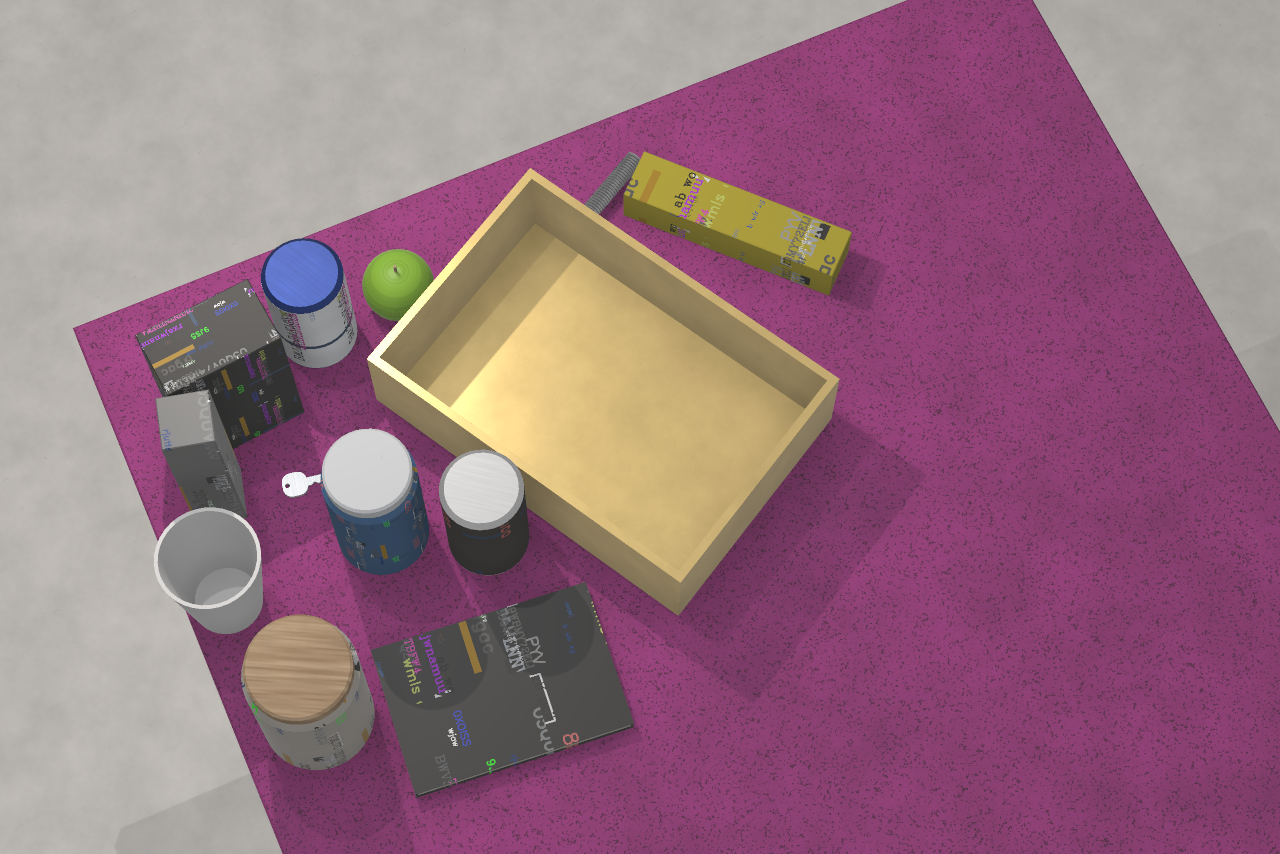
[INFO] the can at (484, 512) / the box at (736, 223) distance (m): 0.36
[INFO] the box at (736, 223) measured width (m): 0.05
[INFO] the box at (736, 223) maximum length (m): 0.19
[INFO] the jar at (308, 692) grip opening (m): 0.09
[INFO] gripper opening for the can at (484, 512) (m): 0.06
